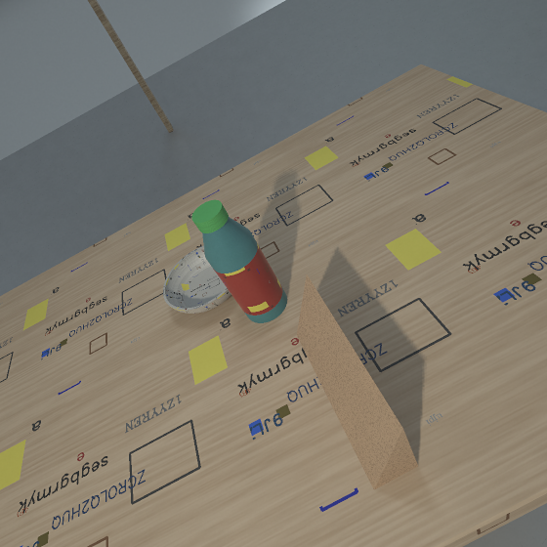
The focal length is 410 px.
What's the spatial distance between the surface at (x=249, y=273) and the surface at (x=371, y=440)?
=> 7 in
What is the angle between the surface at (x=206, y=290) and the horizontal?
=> 0 degrees
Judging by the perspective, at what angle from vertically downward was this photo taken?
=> 48 degrees
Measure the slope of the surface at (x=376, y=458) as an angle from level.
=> 62 degrees
